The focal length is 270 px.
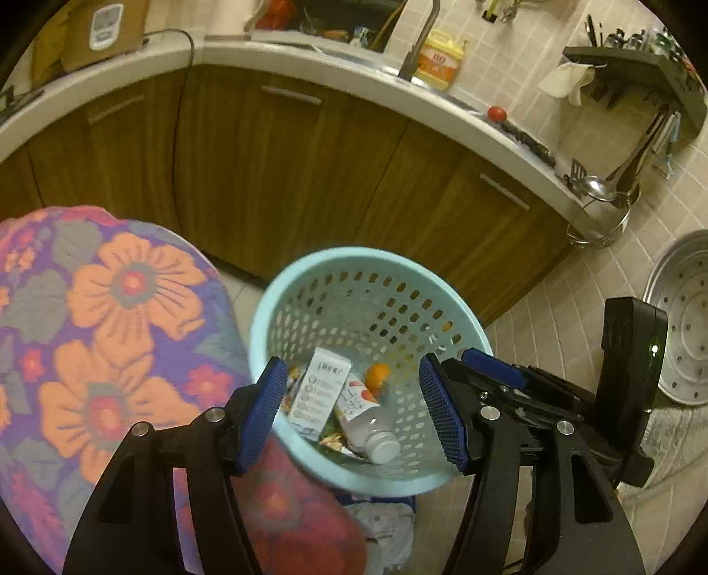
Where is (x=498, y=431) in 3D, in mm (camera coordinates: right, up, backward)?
(43, -42, -65)

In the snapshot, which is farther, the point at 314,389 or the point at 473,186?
the point at 473,186

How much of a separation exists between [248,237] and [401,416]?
0.687 m

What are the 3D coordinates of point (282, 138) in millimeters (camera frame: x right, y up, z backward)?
(-163, 353, -540)

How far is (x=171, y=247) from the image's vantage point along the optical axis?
18.1 centimetres

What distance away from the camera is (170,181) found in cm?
56.3

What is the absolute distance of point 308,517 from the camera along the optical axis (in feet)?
0.371

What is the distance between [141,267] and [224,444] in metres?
0.162

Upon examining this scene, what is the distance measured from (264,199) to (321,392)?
0.546 metres

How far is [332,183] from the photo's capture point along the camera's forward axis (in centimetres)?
60.3

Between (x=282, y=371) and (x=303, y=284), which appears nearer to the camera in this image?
(x=282, y=371)

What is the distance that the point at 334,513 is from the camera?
0.133m

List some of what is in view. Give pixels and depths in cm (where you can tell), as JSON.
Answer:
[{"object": "white counter", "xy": [443, 106], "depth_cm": 40.8}, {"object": "plastic bottle", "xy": [367, 420], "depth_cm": 32.5}, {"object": "floral tablecloth", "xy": [111, 310]}, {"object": "white carton", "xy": [320, 392], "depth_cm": 35.3}, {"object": "orange peel", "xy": [379, 376], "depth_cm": 40.9}, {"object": "pale blue basket", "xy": [266, 310], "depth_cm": 23.3}]

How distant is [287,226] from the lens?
735 mm

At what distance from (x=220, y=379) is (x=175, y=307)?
0.192 ft

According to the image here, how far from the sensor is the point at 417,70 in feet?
2.252

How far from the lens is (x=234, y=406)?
0.080 metres
